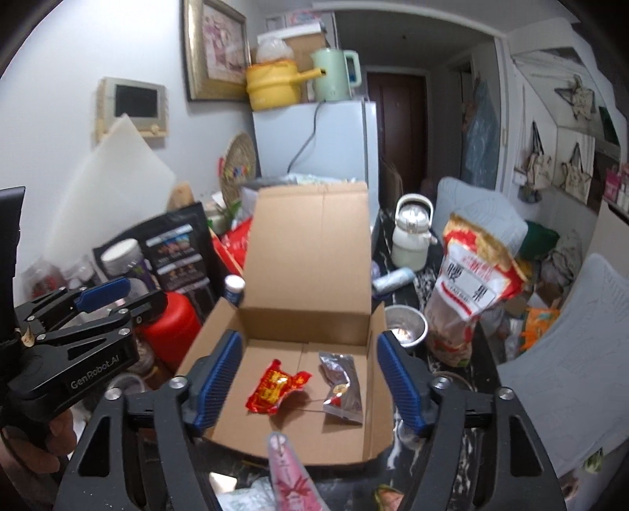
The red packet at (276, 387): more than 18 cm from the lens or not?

Yes.

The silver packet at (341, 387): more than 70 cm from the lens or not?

No.

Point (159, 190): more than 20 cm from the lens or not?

Yes.

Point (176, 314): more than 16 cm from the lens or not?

Yes.

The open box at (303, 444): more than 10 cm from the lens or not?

Yes.

